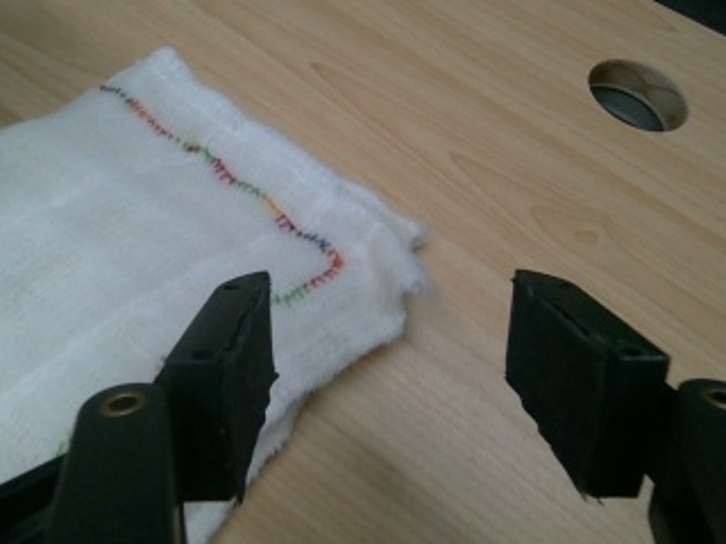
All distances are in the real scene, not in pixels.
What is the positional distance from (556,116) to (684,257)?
8.1cm

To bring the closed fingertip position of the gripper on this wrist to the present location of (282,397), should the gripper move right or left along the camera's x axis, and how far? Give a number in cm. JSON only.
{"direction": "left", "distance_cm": 2.9}

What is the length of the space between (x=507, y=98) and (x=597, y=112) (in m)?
0.044

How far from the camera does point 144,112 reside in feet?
0.598

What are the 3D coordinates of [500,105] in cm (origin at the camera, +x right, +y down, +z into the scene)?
(6.2, -7.5, 22.5)

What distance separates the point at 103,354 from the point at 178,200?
0.189 ft

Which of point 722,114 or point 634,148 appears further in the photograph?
point 722,114

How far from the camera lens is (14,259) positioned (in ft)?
0.470

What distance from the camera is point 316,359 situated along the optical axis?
0.150m

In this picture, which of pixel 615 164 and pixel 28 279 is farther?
pixel 615 164

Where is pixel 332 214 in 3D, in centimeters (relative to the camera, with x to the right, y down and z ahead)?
(-1.1, -2.1, 17.7)

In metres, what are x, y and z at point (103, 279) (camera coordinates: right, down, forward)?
(-0.078, 0.002, 0.145)

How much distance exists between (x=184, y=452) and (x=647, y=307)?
173 millimetres

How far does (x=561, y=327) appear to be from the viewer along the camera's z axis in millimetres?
79

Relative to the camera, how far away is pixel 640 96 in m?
0.251

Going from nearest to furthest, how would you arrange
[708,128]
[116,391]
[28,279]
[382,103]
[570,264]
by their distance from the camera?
1. [116,391]
2. [28,279]
3. [570,264]
4. [382,103]
5. [708,128]

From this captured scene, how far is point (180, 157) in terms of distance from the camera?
0.585 ft

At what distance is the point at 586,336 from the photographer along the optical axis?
0.074 m

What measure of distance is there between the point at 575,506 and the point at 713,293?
10.4 cm

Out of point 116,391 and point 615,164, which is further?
point 615,164

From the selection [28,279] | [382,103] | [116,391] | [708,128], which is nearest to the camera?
[116,391]

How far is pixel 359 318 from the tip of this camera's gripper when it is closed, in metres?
0.049

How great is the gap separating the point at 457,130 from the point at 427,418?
12.4 cm

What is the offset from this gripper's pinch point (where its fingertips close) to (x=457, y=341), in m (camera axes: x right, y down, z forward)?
(0.026, 0.017, 0.052)

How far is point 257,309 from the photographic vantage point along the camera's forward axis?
0.269 feet

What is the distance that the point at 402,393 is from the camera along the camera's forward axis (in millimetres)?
154

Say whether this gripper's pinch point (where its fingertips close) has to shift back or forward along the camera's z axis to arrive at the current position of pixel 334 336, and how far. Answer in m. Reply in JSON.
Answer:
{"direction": "forward", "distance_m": 0.042}
